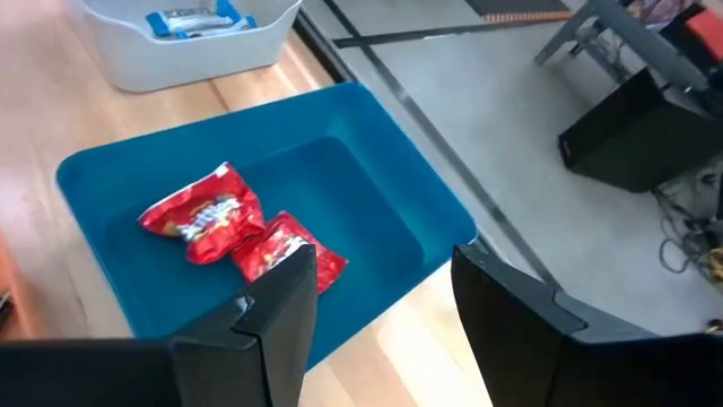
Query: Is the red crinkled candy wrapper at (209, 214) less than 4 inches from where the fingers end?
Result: No
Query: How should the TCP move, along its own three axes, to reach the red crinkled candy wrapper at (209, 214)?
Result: 5.0 inches to the left, 2.1 inches down and 6.5 inches forward
